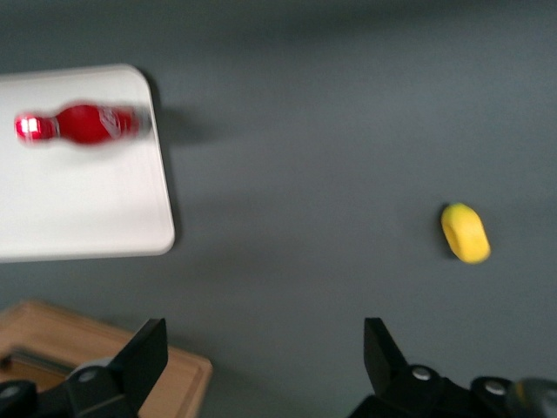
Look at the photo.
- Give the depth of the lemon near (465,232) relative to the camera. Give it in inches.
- It's roughly 17.0 inches from the lens.
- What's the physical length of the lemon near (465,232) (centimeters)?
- around 8.7 centimeters
